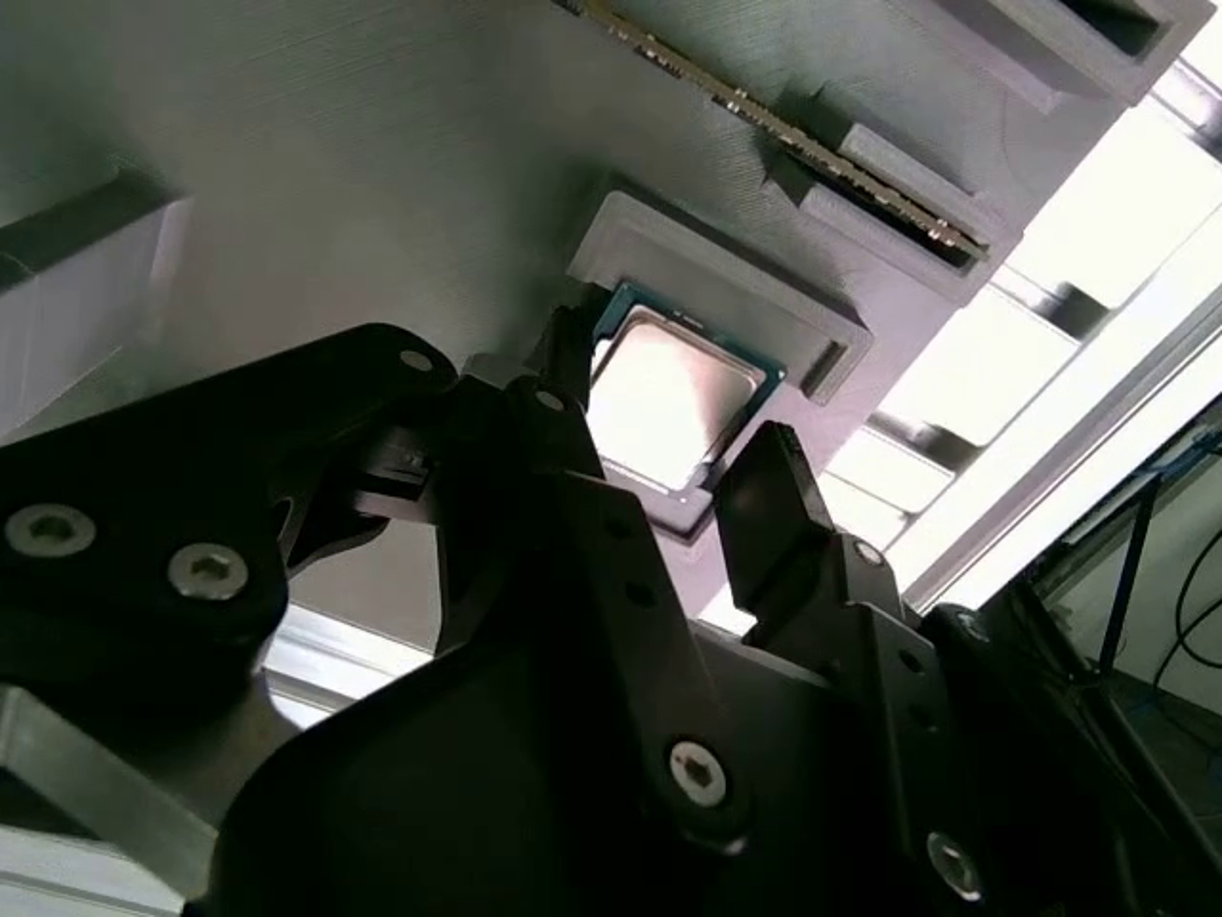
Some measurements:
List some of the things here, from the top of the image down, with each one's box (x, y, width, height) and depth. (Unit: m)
- gray plastic block: [897, 0, 317, 113], 0.111 m
- gray plastic block: [769, 99, 253, 207], 0.123 m
- gray plastic block: [0, 174, 185, 262], 0.119 m
- gray plastic block: [569, 189, 304, 214], 0.134 m

